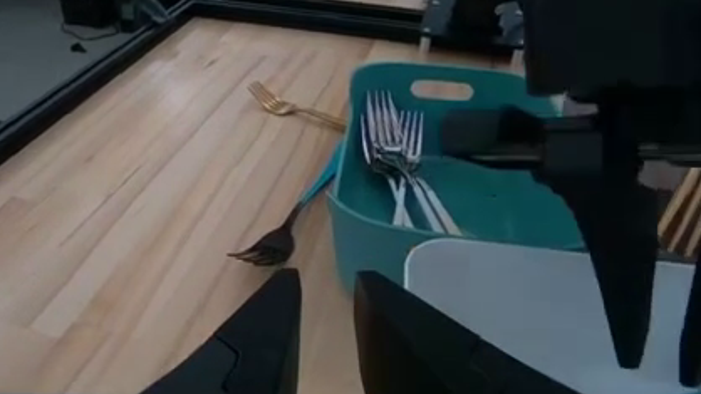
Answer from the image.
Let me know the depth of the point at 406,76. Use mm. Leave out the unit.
451

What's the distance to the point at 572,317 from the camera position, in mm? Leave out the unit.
269

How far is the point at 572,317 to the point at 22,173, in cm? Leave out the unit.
40.7

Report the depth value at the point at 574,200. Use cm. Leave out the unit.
21.2

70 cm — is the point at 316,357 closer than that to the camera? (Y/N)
Y

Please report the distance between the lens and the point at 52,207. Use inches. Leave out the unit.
15.2

